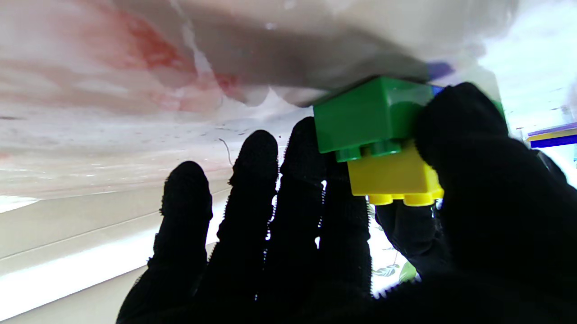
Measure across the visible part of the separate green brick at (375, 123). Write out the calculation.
Physical span ≈ 2.4 cm
Edge pixels: (369, 81), (381, 155)
Span in pixels = √((381 − 369)² + (155 − 81)²) = 75 px
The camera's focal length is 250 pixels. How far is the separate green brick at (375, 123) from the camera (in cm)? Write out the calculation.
Depth = focal length × physical span ÷ span in pixels = 250 × 2.4 ÷ 75 = 8.0 cm
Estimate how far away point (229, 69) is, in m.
0.06
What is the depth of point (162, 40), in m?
0.05
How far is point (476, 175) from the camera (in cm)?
5.7
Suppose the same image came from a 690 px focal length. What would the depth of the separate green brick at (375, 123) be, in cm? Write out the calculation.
Depth = focal length × physical span ÷ span in pixels = 690 × 2.4 ÷ 75 = 22.1 cm
